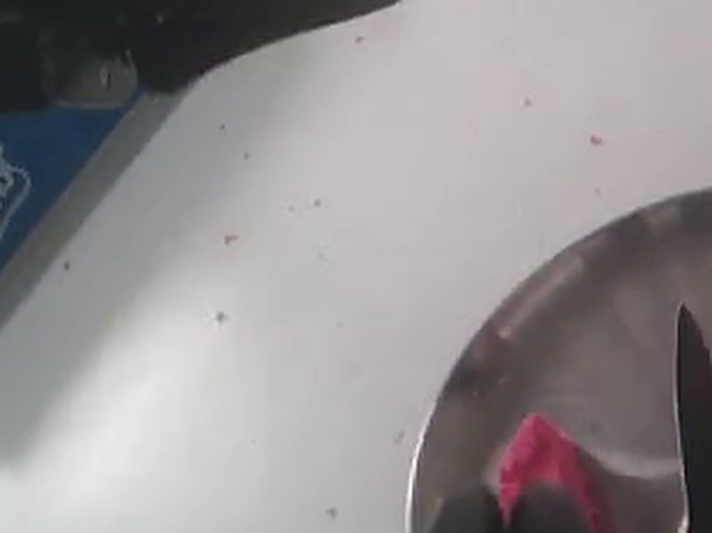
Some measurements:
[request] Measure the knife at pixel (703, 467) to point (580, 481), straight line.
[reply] 5.0 centimetres.
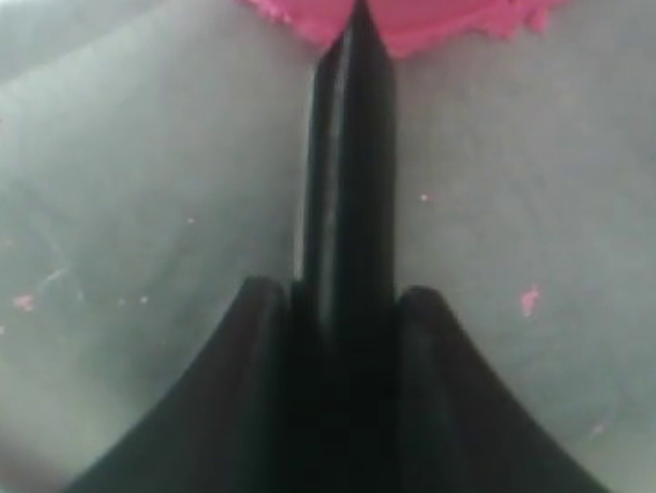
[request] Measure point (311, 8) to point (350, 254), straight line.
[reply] 4.2 centimetres.
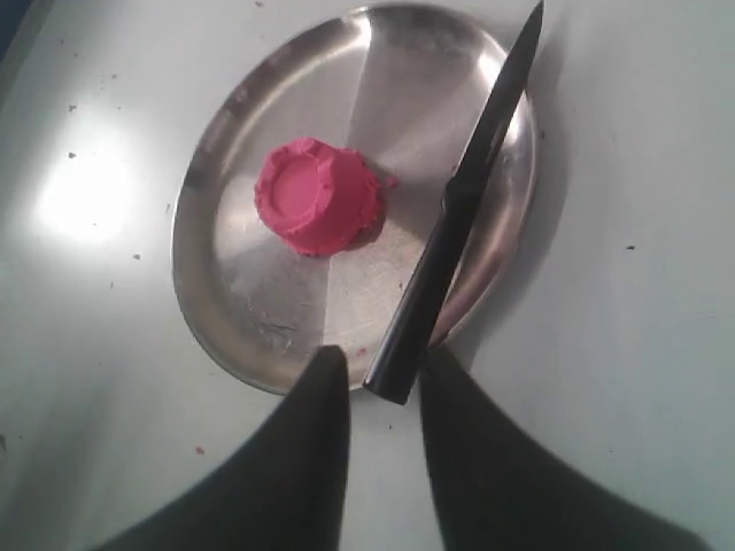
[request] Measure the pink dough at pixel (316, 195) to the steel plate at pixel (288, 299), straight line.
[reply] 6.7 centimetres.
